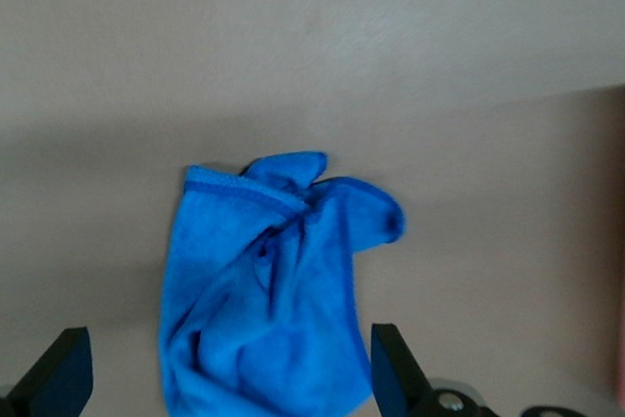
1. Find the gripper displacement, left-right and up-down in the camera view, that aligns it with the cloth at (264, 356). Use cm. Answer in JSON. Count left and up as positive.
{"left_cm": -1.2, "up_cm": -5.5}
2. what's the forward distance to the cloth from the fingertips along the tool axis
Use cm. Answer in JSON.
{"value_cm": 8.4}
